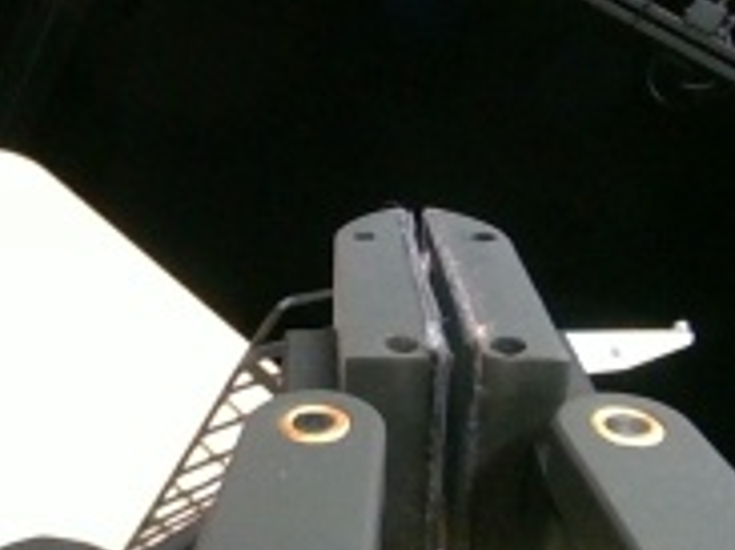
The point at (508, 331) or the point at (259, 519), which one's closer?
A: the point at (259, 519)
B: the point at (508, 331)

A

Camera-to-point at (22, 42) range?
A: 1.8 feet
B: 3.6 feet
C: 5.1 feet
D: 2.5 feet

C

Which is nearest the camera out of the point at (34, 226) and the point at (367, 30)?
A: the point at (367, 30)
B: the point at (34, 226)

B

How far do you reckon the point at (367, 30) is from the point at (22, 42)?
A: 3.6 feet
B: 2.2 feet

B

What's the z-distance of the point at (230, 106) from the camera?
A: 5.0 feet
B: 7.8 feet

A

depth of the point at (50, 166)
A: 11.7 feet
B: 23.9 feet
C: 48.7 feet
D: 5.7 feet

D

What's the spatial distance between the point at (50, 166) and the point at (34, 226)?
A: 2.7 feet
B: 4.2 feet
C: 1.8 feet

B

